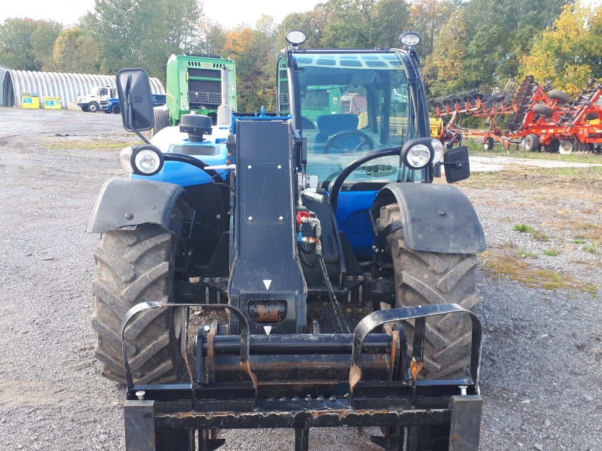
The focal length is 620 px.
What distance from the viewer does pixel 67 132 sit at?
80.7 feet

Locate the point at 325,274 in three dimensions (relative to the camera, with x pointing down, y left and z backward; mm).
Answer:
(284, -140, -3580)

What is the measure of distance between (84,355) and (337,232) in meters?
2.10

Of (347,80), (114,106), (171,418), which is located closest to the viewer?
(171,418)

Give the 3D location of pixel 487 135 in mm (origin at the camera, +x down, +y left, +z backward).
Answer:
(-3493, -7259, -24350)

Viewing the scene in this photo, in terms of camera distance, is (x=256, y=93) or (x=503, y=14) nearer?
(x=256, y=93)

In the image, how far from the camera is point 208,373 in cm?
275

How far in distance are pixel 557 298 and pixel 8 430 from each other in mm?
4946

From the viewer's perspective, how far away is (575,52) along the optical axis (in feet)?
119

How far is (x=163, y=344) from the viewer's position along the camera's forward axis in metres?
3.25

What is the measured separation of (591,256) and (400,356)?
593 centimetres

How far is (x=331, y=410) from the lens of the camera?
98.9 inches

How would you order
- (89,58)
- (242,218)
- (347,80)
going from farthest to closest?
1. (89,58)
2. (347,80)
3. (242,218)

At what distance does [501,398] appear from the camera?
4.01 metres

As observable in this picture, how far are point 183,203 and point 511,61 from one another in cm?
4496

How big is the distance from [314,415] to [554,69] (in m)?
38.3

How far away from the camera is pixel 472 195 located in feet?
41.6

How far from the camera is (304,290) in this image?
9.97 feet

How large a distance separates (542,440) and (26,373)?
3.34 metres

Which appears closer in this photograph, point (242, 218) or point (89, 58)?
point (242, 218)

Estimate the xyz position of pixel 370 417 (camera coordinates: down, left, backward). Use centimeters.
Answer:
(78, -28, -250)

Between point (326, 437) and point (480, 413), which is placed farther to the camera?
point (326, 437)

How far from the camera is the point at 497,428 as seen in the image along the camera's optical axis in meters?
3.61
